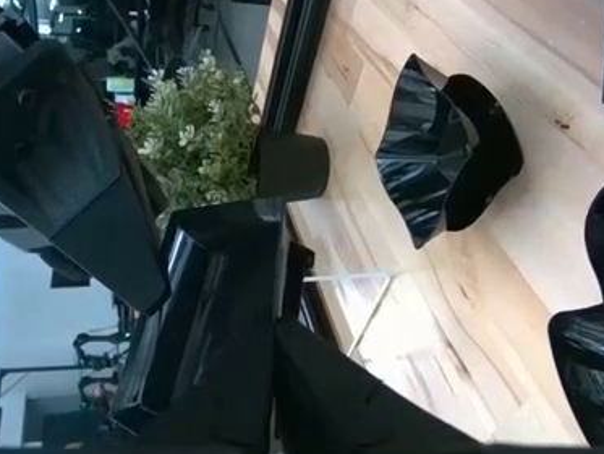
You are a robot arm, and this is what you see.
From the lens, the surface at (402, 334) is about 42.2 centimetres away.
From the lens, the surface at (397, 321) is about 42.9 centimetres away.
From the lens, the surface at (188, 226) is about 15.4 centimetres away.
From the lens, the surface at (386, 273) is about 44.4 centimetres away.
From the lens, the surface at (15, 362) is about 359.2 centimetres away.
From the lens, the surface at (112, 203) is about 15.7 centimetres away.
